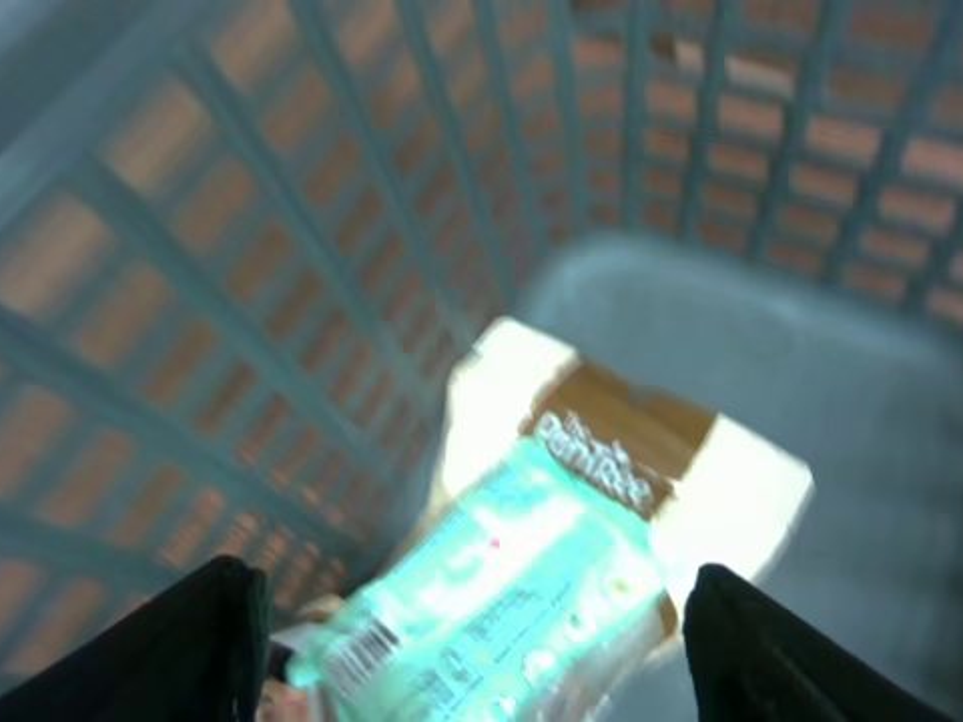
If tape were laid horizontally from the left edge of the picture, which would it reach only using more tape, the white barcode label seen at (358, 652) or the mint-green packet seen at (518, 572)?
The mint-green packet.
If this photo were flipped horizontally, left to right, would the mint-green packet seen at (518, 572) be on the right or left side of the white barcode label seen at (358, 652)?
Left.
